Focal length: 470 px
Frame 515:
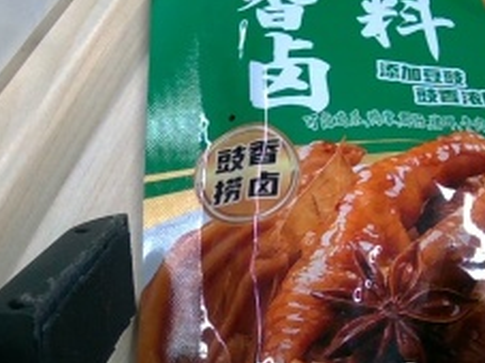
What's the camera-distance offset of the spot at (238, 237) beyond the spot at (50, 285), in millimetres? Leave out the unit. 38
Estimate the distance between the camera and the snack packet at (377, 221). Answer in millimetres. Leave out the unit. 104
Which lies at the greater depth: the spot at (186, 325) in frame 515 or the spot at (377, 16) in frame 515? spot at (377, 16) in frame 515
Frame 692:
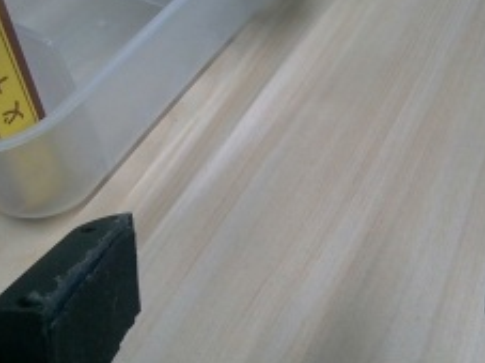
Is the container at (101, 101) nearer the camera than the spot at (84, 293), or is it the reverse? spot at (84, 293)
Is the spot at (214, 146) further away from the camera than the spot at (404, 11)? no
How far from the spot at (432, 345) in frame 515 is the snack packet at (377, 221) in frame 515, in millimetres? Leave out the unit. 29
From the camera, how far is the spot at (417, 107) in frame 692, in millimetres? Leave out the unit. 211
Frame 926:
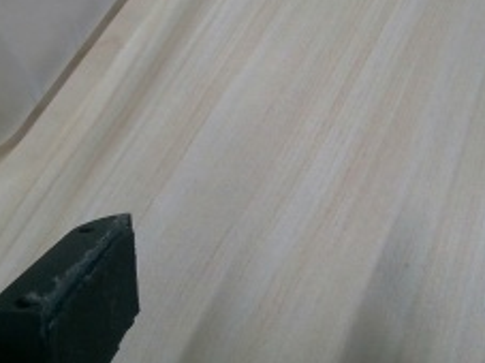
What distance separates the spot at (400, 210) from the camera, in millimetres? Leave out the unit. 142
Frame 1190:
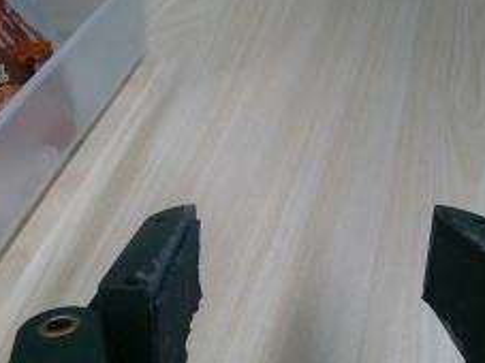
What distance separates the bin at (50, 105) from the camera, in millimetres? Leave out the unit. 179
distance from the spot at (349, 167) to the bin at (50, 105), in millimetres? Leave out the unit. 127
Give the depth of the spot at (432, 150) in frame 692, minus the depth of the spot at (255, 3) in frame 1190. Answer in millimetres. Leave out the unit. -108
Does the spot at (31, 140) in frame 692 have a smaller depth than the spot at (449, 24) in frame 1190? yes
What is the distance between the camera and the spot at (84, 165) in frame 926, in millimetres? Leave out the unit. 154
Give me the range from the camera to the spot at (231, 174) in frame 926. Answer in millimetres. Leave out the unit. 150
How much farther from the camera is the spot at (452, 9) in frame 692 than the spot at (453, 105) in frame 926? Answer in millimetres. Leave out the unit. 94
